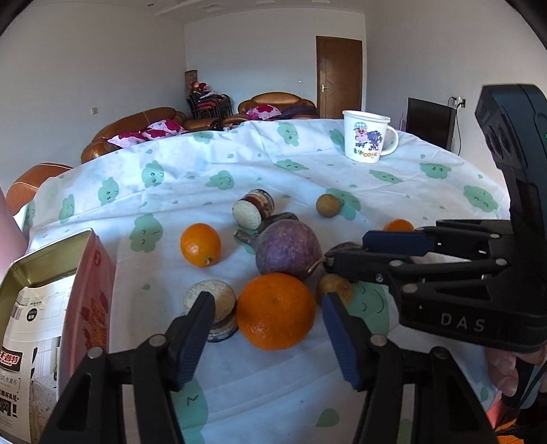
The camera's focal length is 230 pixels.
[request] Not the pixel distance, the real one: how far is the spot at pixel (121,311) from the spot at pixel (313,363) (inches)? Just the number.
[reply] 5.9
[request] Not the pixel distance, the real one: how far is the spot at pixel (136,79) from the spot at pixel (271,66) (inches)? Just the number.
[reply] 95.1
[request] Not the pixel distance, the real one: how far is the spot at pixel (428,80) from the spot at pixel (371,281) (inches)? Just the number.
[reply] 101.3
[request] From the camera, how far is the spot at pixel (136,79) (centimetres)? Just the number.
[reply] 239.7
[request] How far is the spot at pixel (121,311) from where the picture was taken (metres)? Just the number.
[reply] 0.140
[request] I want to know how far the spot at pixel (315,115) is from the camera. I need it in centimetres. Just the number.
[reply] 338.3
